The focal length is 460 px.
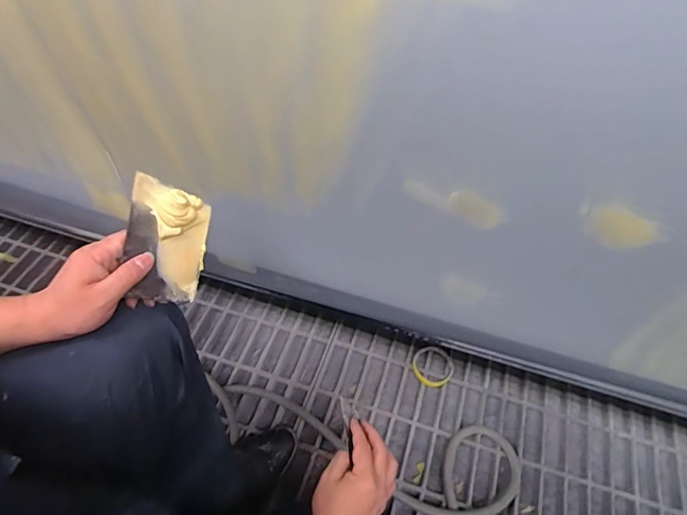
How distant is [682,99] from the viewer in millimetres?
321

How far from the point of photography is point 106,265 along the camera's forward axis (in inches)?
16.67

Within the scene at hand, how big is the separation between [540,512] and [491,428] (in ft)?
0.482

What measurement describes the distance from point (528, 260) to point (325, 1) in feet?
1.009

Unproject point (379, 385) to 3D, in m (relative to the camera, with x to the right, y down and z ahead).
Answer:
(0.071, 0.253, 0.913)

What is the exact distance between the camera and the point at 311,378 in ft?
3.030

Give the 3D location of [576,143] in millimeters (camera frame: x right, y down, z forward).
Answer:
(183, -89, 364)

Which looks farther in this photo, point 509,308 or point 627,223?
point 509,308

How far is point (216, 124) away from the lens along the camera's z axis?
45.4 cm

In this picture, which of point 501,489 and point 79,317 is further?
point 501,489

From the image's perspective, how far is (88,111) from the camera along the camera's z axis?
511 mm

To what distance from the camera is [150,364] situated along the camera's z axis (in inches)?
18.03

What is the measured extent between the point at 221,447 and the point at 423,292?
359mm

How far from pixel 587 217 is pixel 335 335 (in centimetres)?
65.6

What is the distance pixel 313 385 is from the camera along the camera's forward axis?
2.989ft

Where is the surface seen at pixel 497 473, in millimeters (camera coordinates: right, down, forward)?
(269, 376, 808)

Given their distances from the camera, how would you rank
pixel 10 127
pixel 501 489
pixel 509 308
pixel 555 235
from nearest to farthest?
pixel 555 235 < pixel 509 308 < pixel 10 127 < pixel 501 489

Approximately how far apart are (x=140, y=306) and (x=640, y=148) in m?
0.462

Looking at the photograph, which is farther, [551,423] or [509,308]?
[551,423]

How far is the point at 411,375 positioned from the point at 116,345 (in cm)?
61.5

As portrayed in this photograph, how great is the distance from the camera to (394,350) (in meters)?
0.958

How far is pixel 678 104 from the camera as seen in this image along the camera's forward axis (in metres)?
0.324

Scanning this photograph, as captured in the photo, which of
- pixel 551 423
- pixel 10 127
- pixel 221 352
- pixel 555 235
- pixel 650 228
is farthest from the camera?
pixel 221 352
